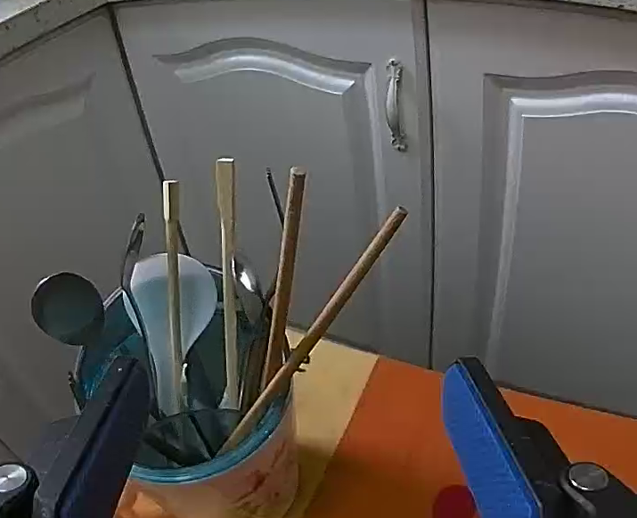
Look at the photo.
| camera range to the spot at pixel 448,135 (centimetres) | 58.2 |
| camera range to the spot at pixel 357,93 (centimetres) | 60.0 |
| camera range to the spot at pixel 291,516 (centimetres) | 33.4 |
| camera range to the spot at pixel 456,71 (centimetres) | 52.8 |
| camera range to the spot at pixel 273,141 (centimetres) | 70.6 |
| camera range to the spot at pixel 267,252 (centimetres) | 86.3 |
